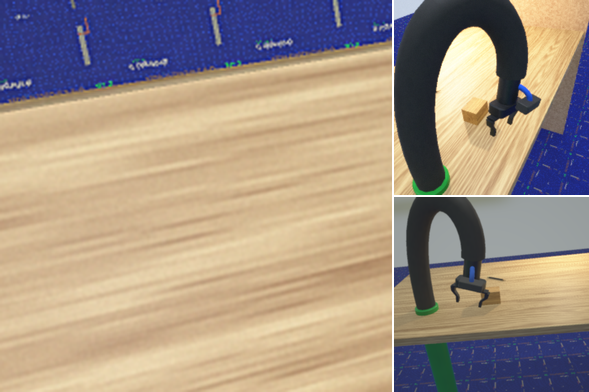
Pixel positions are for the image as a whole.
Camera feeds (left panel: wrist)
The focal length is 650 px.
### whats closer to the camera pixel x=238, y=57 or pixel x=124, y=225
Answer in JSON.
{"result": "pixel x=124, y=225"}

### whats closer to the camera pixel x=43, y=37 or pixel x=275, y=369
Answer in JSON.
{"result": "pixel x=275, y=369"}

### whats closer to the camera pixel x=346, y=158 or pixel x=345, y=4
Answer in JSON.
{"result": "pixel x=346, y=158"}

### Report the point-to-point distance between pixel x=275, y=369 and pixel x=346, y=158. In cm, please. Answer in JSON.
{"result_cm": 5.1}

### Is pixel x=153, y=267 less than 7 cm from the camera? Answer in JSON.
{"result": false}

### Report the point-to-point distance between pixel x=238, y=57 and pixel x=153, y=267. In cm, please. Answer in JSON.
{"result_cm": 98.9}

